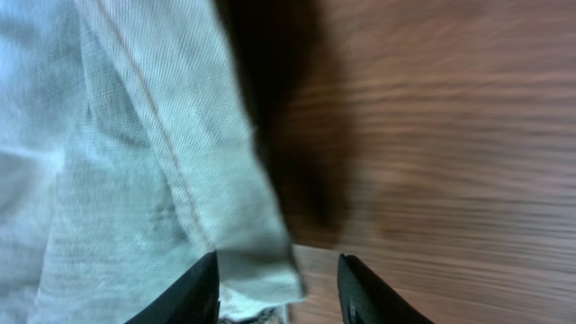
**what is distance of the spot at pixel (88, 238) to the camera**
15.2 cm

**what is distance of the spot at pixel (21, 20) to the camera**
12.1 cm

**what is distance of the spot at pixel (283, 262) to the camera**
10.1 cm

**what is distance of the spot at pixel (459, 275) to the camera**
9.8 cm

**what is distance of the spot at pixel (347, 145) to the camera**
9.4 cm

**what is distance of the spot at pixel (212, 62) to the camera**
8.2 cm

